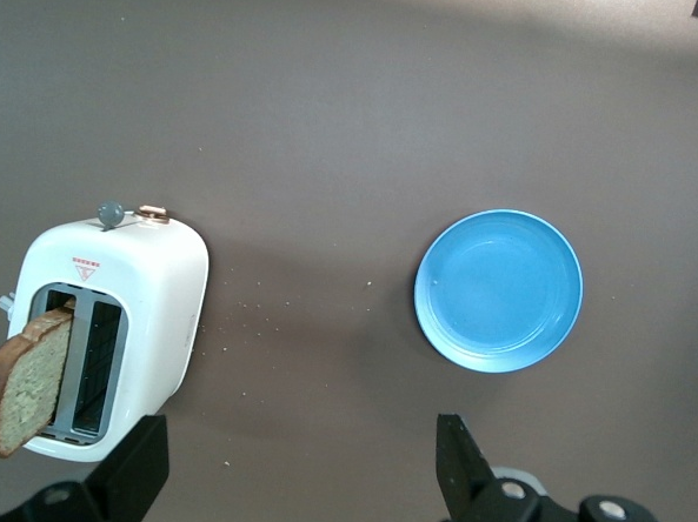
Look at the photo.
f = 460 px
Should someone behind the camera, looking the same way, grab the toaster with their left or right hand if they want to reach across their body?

right

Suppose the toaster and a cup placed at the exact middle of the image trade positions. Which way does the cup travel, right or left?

left

